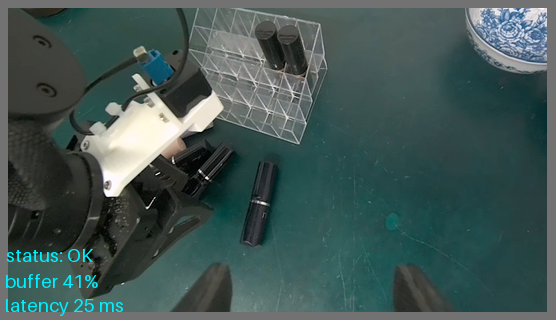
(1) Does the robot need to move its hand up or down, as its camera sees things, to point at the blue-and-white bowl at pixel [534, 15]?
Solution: up
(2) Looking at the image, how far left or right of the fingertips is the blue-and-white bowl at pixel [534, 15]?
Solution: right by 24.6 cm
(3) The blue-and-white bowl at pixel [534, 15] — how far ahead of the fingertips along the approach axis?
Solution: 26.1 cm
